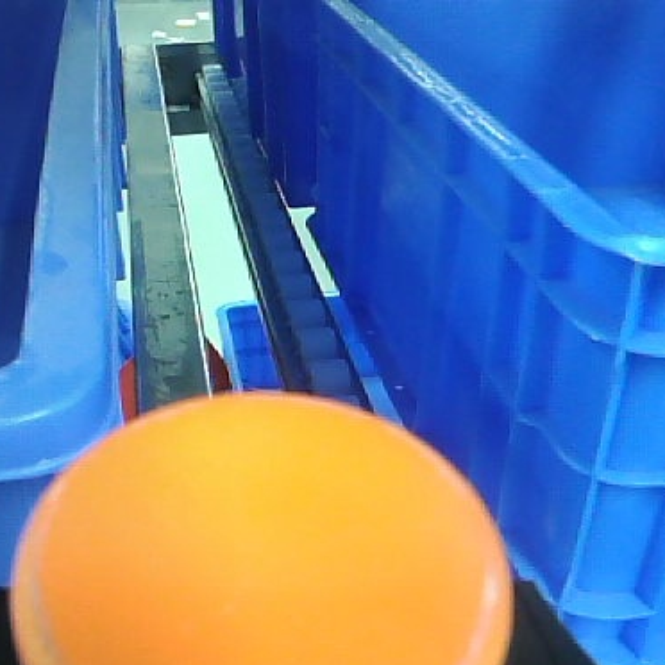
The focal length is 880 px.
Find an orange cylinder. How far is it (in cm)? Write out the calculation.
Location: (263, 572)
Edge pixels: (11, 624), (512, 624)
Size in the image = 512 - 11 = 501 px
Physical size ≈ 4.5 cm
Depth = focal length · physical size / size in the image = 880 · 4.5 / 501 = 7.9 cm
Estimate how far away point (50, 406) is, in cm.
16.1
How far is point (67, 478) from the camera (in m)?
0.090
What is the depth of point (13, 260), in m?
0.538
